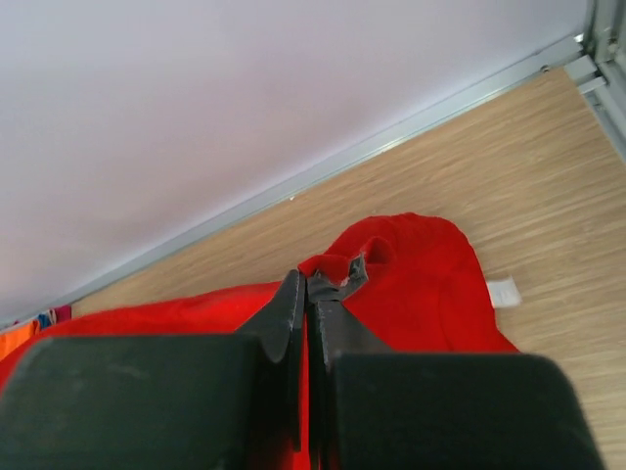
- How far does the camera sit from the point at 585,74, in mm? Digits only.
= 377
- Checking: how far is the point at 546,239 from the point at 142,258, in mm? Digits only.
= 585
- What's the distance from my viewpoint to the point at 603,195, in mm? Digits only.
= 333
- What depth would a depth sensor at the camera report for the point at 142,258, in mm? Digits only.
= 645
